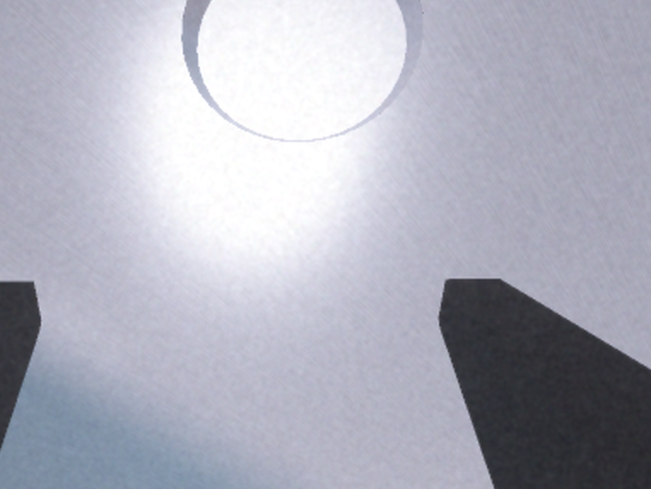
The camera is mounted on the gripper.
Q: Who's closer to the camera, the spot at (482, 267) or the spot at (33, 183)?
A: The spot at (33, 183), it seems.
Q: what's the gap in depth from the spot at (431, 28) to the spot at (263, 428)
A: Something like 0.261 m.
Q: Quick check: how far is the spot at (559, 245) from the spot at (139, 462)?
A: The distance is about 0.428 m.
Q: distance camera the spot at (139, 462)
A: Around 0.592 m.
